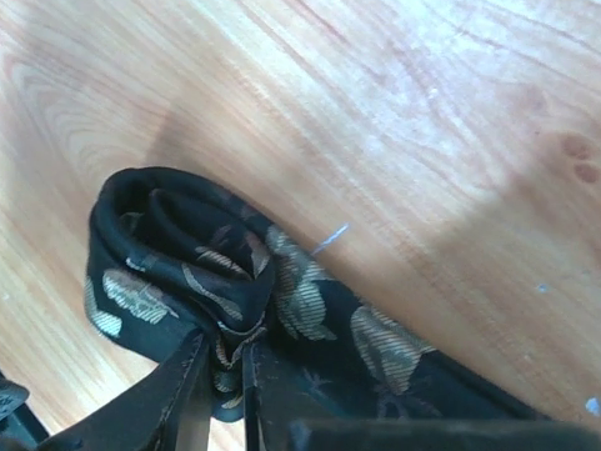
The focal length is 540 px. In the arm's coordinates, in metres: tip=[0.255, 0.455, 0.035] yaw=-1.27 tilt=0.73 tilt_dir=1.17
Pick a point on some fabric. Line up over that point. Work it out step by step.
Fabric: pixel (196, 265)
Where the gripper would land: (261, 317)
Error right in the picture ≈ -0.004 m
Error up in the picture ≈ 0.024 m
Picture right, in the arm's axes = (cos(yaw), sin(yaw)) = (cos(-1.27), sin(-1.27)) = (0.296, -0.955)
Picture up, in the arm's axes = (-sin(yaw), cos(yaw)) = (0.955, 0.296)
Move = error right · picture right + error up · picture up = -0.004 · (0.296, -0.955) + 0.024 · (0.955, 0.296) = (0.022, 0.011) m
Target = tip + move = (0.255, 0.455) + (0.022, 0.011) = (0.277, 0.466) m
Distance to move = √(0.022² + 0.011²) = 0.025 m
Lined up to begin with (within 0.02 m)? 0.025 ≥ 0.02, so no
